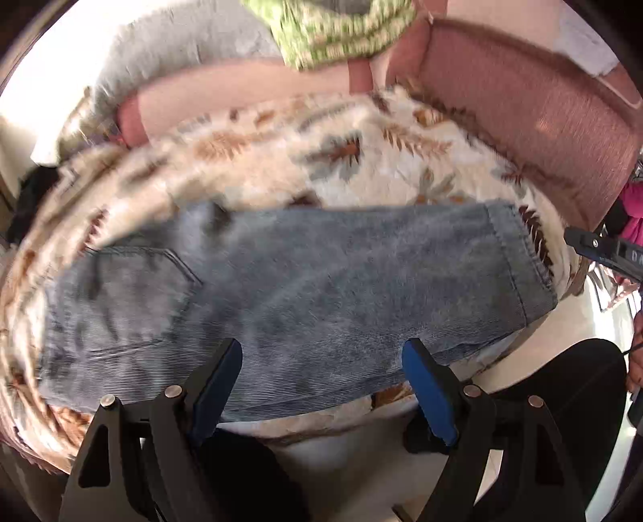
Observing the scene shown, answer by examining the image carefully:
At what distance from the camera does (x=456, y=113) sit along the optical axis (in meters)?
0.486

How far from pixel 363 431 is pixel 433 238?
0.471 meters

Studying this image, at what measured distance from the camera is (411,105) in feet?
1.763

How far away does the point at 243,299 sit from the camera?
0.202m

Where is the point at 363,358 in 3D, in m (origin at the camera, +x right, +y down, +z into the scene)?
(0.034, 0.066, 0.189)

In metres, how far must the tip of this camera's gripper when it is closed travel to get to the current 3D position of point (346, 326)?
0.073

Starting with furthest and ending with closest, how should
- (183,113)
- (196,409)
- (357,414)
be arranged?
(183,113), (357,414), (196,409)

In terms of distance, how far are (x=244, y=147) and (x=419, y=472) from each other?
81.8 centimetres

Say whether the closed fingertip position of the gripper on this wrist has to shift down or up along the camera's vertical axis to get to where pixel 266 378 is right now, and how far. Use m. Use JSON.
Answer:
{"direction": "down", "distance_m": 0.045}

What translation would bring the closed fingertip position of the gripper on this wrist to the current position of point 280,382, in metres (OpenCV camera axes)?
(-0.030, 0.047, 0.045)

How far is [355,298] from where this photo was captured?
20.9 centimetres

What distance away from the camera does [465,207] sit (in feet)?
0.842

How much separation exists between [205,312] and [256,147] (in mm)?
325

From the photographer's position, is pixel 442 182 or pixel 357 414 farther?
pixel 442 182

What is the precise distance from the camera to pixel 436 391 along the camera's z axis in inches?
2.83

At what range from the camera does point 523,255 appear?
0.233 meters

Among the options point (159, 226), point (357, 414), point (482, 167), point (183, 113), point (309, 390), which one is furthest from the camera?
point (183, 113)

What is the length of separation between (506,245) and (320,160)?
0.965 ft

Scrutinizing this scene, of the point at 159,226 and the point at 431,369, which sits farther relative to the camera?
the point at 159,226

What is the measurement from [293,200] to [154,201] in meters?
0.236

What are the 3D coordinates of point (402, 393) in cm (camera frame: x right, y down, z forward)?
(7.7, 11.1, 20.6)

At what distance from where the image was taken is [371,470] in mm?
441

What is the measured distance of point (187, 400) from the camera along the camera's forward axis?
0.213 ft

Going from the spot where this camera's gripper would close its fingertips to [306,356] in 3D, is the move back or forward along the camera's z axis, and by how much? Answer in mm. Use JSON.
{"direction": "forward", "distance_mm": 57}

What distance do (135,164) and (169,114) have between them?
20.0 centimetres

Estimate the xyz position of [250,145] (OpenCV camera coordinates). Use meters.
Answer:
(-0.126, -0.236, 0.389)

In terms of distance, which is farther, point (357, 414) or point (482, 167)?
point (482, 167)
